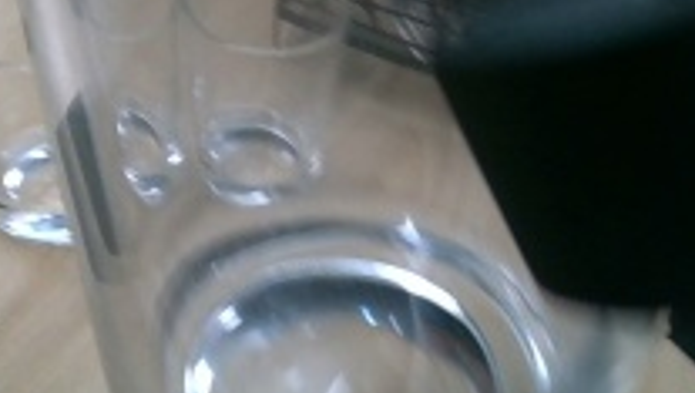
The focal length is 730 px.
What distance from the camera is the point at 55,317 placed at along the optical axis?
0.25 metres

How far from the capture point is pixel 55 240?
276mm

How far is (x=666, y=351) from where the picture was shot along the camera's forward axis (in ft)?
0.94

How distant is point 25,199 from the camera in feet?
0.91

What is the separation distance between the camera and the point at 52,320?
0.25 meters

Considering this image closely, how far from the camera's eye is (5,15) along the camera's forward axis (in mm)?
262

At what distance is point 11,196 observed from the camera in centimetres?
27.6
